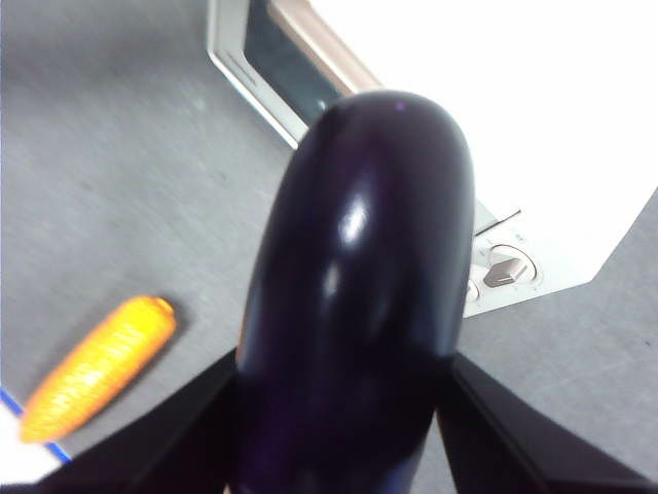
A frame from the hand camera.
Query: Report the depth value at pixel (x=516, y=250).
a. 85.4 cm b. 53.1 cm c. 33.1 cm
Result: c. 33.1 cm
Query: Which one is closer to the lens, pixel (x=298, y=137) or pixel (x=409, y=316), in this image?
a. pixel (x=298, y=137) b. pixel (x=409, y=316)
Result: b. pixel (x=409, y=316)
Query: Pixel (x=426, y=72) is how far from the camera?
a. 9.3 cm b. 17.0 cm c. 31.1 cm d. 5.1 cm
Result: c. 31.1 cm
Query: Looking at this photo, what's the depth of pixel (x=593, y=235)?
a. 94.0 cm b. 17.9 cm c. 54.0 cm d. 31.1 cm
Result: d. 31.1 cm
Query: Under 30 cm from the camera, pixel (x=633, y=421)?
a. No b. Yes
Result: a. No
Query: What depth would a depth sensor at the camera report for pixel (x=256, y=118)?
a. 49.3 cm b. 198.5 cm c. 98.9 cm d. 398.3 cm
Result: a. 49.3 cm
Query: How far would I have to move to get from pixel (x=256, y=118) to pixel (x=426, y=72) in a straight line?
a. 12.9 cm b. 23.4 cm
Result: b. 23.4 cm
